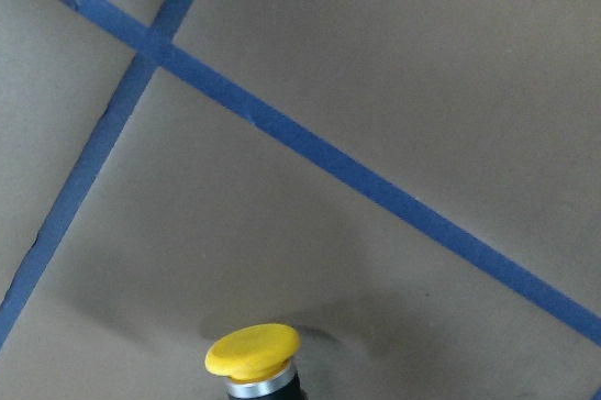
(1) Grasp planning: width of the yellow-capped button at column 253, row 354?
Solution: 22 mm
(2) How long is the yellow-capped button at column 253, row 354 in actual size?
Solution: 38 mm
